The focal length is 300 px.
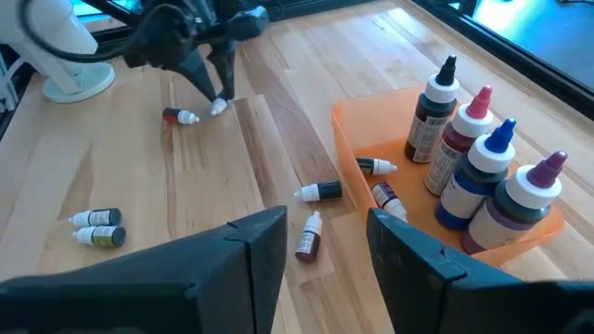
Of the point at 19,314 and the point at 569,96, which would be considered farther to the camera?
the point at 569,96

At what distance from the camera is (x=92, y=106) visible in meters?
0.445

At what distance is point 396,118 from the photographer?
342mm

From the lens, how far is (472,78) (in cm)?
43.5

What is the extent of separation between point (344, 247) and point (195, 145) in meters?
0.225

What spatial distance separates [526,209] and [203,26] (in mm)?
354

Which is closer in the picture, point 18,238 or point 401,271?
point 401,271

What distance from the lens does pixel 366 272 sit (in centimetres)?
26.2

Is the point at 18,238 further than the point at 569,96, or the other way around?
the point at 569,96

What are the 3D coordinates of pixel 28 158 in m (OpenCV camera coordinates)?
(-0.351, -0.013, 0.381)

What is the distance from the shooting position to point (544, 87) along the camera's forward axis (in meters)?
0.408

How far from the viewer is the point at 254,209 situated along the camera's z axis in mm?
311

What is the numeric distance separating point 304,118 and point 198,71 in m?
0.152

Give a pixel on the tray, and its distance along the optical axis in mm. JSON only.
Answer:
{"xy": [369, 137], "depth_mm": 354}

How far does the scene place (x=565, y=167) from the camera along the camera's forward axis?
1.055 feet

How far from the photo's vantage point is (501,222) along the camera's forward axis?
8.55 inches

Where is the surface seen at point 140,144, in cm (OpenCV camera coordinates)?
(-20.9, -3.1, 38.5)

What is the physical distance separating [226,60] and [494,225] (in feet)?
1.096
